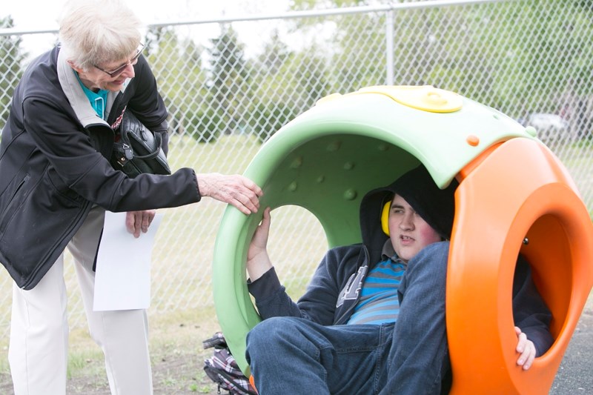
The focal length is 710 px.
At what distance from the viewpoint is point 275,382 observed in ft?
6.97

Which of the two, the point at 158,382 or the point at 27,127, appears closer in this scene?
the point at 27,127

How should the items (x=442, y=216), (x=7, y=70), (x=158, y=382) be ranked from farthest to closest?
(x=7, y=70) → (x=158, y=382) → (x=442, y=216)

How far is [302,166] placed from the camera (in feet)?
9.69

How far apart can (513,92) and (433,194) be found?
5.39 m

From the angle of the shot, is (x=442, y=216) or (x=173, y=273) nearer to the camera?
(x=442, y=216)

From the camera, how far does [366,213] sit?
2936mm

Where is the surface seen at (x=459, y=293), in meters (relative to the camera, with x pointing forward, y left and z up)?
(2.01, -0.46, -0.27)

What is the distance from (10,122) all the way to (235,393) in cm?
133

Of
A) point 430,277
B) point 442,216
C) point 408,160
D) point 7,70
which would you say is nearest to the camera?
point 430,277

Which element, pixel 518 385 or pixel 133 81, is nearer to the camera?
pixel 518 385

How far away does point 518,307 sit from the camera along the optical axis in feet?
7.98

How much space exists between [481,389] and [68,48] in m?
1.68

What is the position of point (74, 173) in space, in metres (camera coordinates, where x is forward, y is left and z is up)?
(2.37, 0.75, 0.08)

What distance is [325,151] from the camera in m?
2.96

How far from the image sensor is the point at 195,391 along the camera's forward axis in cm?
358

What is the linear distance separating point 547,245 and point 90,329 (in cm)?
177

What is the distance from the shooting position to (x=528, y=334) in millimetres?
2295

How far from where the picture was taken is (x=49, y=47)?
4.30 metres

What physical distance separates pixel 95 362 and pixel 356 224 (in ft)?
6.26

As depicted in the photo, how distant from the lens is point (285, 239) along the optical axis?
21.6 feet

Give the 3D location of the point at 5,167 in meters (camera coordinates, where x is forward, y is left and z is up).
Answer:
(2.52, 1.04, 0.11)

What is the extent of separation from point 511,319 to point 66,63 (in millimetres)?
1671
